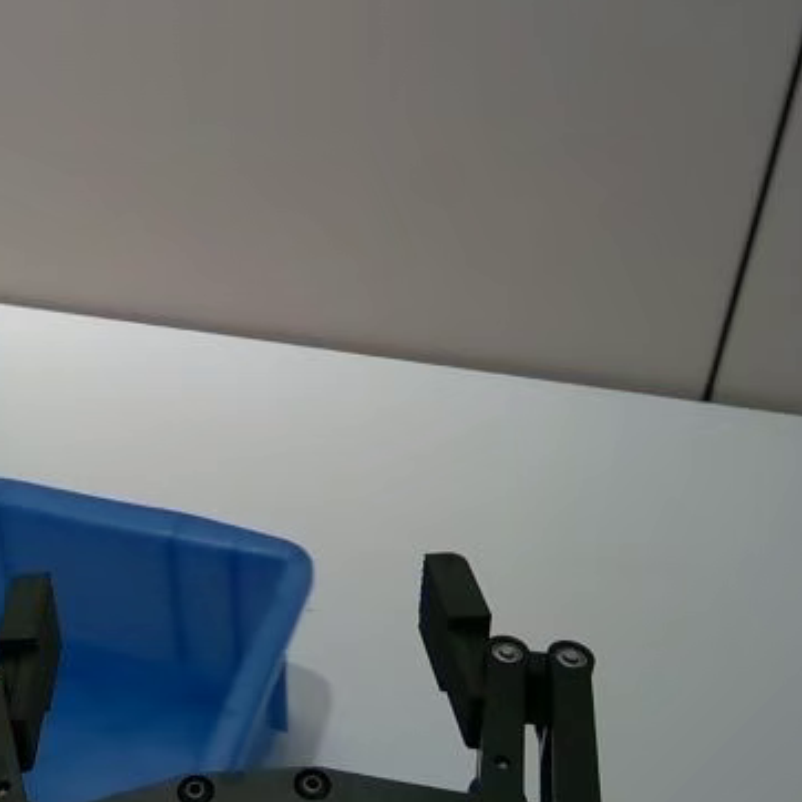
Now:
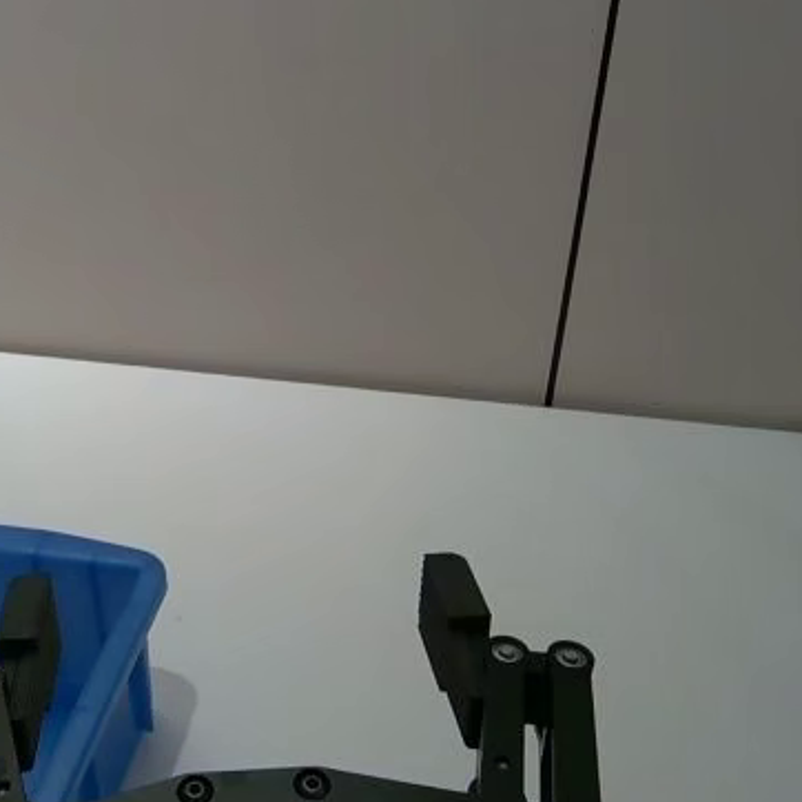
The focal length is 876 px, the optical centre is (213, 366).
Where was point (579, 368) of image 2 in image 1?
[745, 364]
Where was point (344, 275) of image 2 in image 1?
[488, 252]
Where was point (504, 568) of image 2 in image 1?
[668, 579]
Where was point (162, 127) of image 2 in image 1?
[300, 89]
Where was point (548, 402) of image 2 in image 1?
[707, 396]
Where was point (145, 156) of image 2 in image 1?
[279, 119]
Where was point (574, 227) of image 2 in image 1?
[757, 205]
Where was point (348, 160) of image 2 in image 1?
[503, 127]
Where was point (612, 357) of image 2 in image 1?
[789, 352]
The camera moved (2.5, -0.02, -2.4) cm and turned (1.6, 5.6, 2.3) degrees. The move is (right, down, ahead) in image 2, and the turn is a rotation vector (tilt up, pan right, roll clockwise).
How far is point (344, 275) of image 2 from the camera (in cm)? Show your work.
Same point in image 1: (488, 252)
Lens distortion: small
Without the rotation = (488, 252) rotated by (-1.6, -5.6, -2.3) degrees = (392, 270)
Parallax in x = 392 - 344 = 48 px
Pixels from centre = 392 - 213 = 179 px
Depth = (focal length · move right - pixels from centre · move ahead) / parallax = (876 · 2.5 - 179 · (-2.4)) / 48 = (2190 - (-429.6)) / 48 = 2619.6 / 48 = 54.6 cm
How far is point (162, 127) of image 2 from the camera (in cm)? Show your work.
Same point in image 1: (300, 89)
Lens distortion: small
Without the rotation = (300, 89) rotated by (-1.6, -5.6, -2.3) degrees = (203, 115)
Parallax in x = 203 - 162 = 41 px
Pixels from centre = 203 - 213 = -10 px
Depth = (focal length · move right - pixels from centre · move ahead) / parallax = (876 · 2.5 - (-10) · (-2.4)) / 41 = (2190 - 24) / 41 = 2166 / 41 = 52.8 cm
